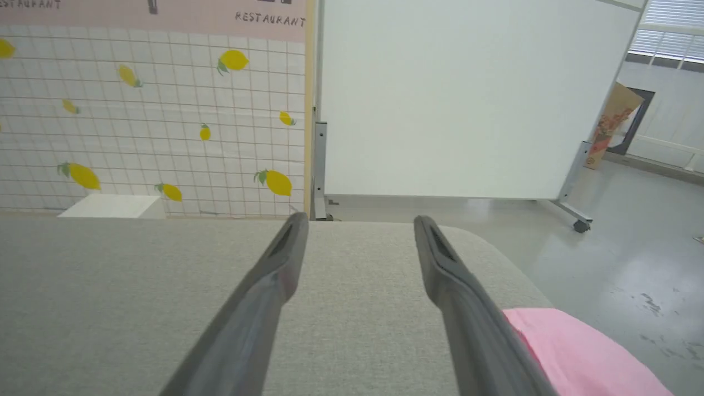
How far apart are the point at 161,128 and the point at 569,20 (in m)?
1.362

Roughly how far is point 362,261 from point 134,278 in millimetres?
249

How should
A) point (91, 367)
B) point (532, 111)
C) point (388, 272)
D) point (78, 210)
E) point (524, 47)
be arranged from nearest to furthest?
point (91, 367), point (388, 272), point (78, 210), point (524, 47), point (532, 111)

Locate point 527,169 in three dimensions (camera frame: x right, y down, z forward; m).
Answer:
(0.746, -0.121, 1.161)

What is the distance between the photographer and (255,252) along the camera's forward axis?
34.1 cm

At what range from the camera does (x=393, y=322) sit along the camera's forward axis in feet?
0.880

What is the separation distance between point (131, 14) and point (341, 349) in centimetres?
88.5

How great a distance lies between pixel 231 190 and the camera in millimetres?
882

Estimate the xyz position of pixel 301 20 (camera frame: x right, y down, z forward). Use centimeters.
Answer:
(-12.8, -45.5, 69.6)

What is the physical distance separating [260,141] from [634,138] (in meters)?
2.652

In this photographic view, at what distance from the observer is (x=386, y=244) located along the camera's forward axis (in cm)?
38.9

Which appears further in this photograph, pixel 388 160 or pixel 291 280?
pixel 388 160

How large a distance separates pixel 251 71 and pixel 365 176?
55.3 centimetres

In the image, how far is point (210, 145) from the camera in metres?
0.812

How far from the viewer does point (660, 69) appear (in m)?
1.794

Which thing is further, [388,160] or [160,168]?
[388,160]

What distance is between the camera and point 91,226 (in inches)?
14.26

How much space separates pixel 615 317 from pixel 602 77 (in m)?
0.861

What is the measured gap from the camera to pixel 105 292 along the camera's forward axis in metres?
0.261

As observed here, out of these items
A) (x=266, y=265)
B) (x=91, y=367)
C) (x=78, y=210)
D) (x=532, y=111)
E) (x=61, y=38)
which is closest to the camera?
(x=266, y=265)

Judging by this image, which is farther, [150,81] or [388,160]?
[388,160]

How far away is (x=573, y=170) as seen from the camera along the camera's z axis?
1156 mm

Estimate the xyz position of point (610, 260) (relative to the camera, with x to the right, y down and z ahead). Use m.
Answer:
(0.997, 0.241, 1.030)
